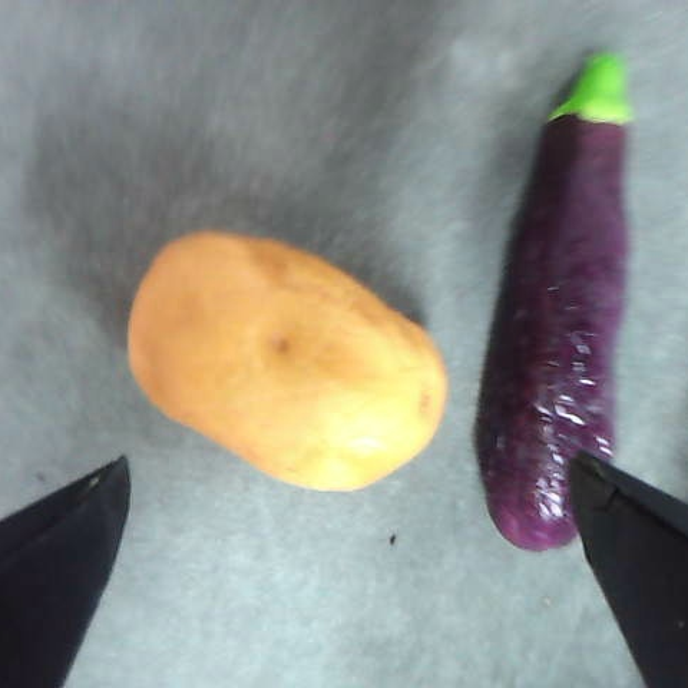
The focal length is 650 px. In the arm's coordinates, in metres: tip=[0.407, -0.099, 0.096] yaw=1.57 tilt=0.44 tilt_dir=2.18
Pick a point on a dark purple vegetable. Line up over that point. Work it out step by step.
Dark purple vegetable: at (546, 404)
Going straight down, the gripper lands at: (311, 444)
Offset right in the image ≈ 0.083 m
Offset up in the image ≈ 0.000 m
Image right, in the arm's axes = (cos(yaw), sin(yaw)) = (cos(1.57), sin(1.57)) = (0.001, 1.000)
Image up, in the arm's axes = (-sin(yaw), cos(yaw)) = (-1.000, 0.001)
Move = offset right × image right + offset up × image up = 0.083 × (0.001, 1.000) + 0.000 × (-1.000, 0.001) = (0.000, 0.083) m
Goal = tip + move = (0.407, -0.099) + (0.000, 0.083) = (0.407, -0.016) m
Distance to move = √(0.000² + 0.083²) = 0.083 m
Lined up before the move (within 0.02 m)? 0.083 ≥ 0.02, so no
